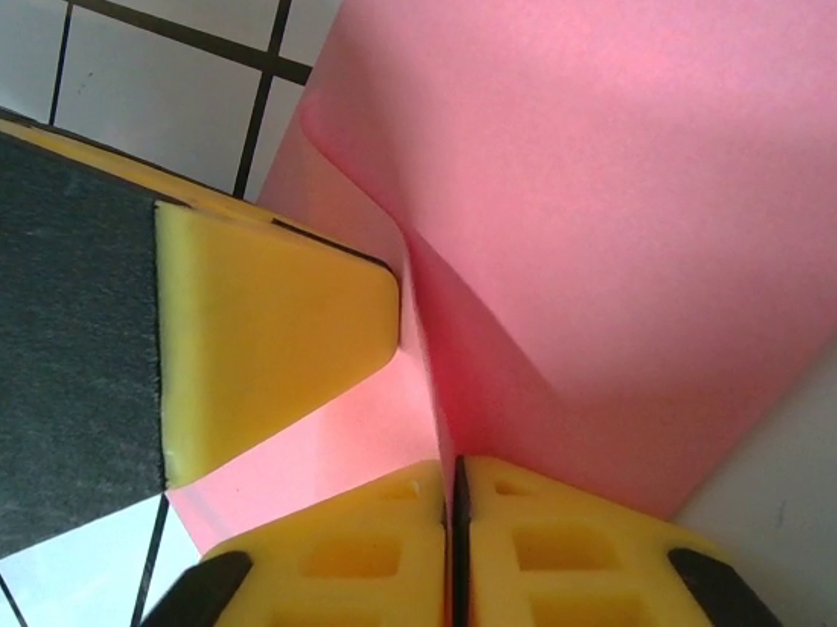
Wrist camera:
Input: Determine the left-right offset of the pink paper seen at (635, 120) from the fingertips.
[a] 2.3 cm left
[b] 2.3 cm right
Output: [b] 2.3 cm right
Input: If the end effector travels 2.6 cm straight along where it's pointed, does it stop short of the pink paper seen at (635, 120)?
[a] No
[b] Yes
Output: [a] No
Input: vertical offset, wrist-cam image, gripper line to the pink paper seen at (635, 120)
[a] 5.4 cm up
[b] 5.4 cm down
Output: [a] 5.4 cm up
